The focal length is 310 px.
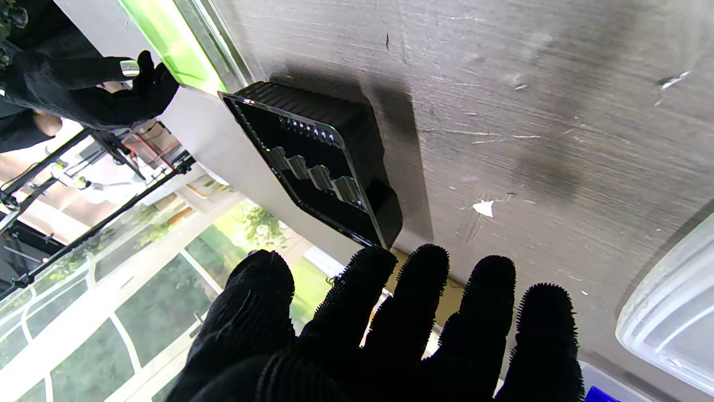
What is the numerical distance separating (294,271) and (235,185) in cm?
35.3

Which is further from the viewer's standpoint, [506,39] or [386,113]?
[386,113]

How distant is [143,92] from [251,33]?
0.202 m

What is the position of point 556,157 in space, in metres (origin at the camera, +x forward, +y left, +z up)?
(0.132, -0.091, 0.025)

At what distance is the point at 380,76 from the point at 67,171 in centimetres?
265.3

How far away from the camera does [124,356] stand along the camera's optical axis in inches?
25.03

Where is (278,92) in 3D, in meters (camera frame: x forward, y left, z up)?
(0.230, 0.053, 0.091)

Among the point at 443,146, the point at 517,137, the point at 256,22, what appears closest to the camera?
the point at 517,137

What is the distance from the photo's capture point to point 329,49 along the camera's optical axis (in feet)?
0.588

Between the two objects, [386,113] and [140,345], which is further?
[140,345]

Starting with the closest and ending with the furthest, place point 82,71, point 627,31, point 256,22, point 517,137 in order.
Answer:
1. point 627,31
2. point 517,137
3. point 256,22
4. point 82,71

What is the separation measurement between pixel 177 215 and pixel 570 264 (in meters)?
0.993

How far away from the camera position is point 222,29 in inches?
9.81

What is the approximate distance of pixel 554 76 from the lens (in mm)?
109

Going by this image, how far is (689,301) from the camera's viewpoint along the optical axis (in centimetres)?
12.8

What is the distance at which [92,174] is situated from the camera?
212.2cm

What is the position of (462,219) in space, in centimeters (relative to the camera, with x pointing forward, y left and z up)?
(21.9, -8.1, -0.4)

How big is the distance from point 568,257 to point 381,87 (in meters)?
0.144

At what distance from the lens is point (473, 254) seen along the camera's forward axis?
245 millimetres

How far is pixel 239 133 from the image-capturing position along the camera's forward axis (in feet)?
1.464

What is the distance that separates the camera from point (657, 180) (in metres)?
0.111

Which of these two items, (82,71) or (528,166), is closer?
(528,166)

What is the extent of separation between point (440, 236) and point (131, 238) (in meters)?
0.994
